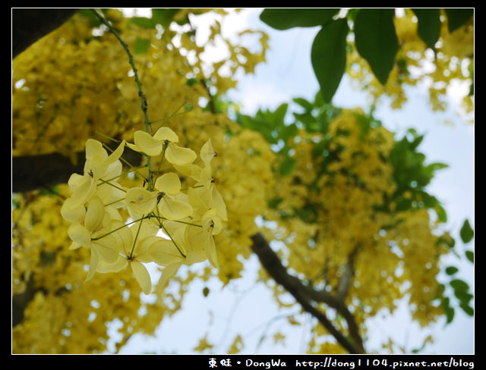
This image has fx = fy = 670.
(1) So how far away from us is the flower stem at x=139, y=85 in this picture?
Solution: about 63.8 cm
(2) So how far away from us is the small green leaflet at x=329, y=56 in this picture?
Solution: about 81.0 cm
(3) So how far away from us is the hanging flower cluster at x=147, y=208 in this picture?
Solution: about 56.4 cm
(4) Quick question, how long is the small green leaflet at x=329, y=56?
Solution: about 9.9 cm
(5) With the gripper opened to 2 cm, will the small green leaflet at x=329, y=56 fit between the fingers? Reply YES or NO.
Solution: NO
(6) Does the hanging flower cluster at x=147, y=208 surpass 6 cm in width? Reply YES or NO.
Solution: YES
